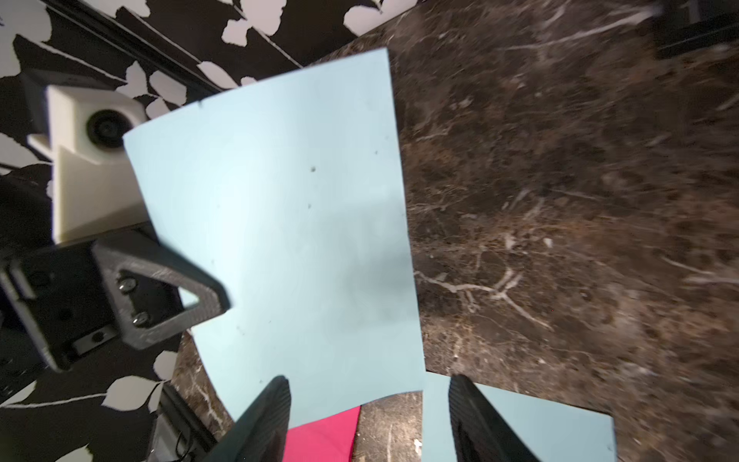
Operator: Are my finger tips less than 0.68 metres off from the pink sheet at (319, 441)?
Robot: yes
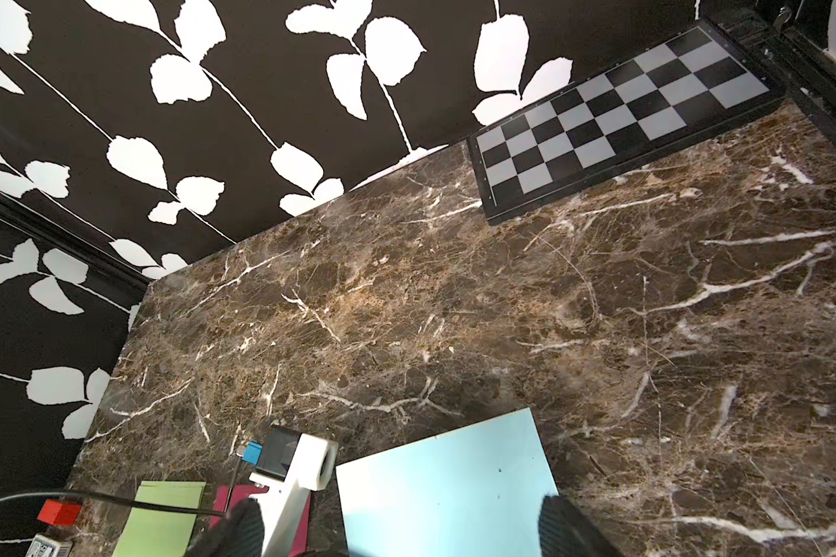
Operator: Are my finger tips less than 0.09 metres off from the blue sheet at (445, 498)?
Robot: no
